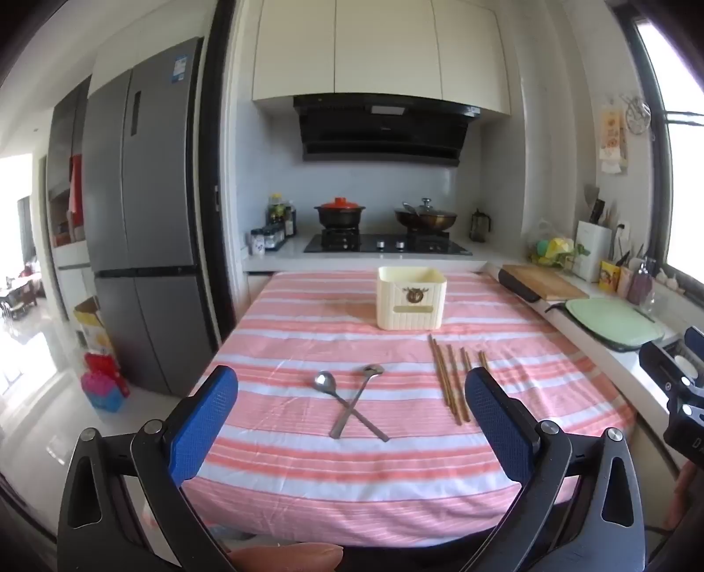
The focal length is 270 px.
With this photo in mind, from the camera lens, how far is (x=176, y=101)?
0.736 m

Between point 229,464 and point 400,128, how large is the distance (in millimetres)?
1485

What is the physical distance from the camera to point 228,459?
11.69 inches

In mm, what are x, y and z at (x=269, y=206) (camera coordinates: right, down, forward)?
(-443, -468, 1407)

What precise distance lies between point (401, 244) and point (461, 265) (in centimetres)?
28.0

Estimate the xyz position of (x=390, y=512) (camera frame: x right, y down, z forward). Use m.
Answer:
(0.047, 0.261, 0.240)

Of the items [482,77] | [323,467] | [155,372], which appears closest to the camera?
[323,467]

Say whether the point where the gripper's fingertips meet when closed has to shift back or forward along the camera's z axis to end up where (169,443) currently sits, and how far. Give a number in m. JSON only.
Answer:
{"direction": "back", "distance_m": 0.073}

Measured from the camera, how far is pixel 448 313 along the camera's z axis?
72.3 cm

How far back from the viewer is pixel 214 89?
72.1 centimetres

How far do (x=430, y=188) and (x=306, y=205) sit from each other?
0.748 m

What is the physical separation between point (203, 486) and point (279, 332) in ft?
1.365

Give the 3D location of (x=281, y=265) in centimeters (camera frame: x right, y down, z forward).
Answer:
(-27.1, -10.4, 105.9)

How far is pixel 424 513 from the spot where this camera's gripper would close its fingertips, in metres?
0.268

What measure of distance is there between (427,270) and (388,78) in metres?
0.935

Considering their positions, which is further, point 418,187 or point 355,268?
point 418,187

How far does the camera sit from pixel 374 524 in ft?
0.746

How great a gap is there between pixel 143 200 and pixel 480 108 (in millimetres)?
1631

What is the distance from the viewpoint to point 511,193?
1.137 metres

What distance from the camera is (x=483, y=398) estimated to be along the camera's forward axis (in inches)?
3.58

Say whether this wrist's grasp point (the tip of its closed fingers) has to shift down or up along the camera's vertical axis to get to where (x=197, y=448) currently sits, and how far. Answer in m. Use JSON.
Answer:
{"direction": "down", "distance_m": 0.018}

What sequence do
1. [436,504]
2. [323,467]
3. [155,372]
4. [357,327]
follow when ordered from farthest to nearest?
[155,372]
[357,327]
[323,467]
[436,504]

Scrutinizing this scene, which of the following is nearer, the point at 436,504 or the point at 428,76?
the point at 436,504

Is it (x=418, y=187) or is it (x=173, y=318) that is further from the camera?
(x=418, y=187)

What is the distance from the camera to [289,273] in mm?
1039

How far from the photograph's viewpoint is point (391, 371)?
1.660ft

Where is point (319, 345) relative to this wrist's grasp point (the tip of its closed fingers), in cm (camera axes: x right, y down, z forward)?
(-6.6, 8.5, 45.9)
